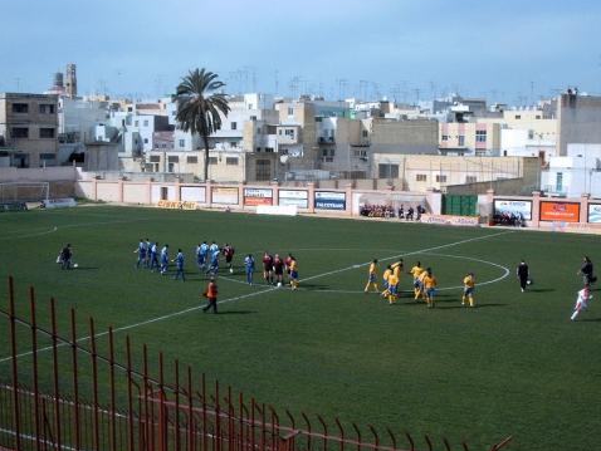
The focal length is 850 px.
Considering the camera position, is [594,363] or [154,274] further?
[154,274]

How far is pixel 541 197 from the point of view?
57237mm

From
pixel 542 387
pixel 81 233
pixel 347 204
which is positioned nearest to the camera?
pixel 542 387

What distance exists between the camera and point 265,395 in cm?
1872

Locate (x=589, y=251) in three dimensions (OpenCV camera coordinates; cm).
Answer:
(1529, 140, 4516)

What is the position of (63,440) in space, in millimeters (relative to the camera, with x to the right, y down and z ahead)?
(-4396, 3987, 15659)

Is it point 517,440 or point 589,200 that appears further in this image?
point 589,200

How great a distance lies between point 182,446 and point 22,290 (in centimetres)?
1912

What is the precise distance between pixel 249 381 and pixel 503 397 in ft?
19.0

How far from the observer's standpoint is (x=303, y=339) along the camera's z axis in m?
24.3

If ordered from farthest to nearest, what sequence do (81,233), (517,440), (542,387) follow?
(81,233)
(542,387)
(517,440)

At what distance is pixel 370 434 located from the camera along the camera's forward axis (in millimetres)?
16505

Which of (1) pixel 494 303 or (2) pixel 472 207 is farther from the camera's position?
(2) pixel 472 207

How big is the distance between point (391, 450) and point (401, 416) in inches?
374

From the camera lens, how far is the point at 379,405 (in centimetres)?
1823

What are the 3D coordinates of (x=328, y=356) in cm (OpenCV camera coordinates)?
(75, 347, 2248)

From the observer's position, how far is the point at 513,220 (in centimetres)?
5785

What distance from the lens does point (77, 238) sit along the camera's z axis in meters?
49.8

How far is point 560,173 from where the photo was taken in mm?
70644

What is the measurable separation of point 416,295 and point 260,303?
5.61 meters

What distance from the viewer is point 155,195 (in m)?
75.4

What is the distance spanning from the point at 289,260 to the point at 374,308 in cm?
510

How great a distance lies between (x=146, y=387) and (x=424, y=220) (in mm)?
55336
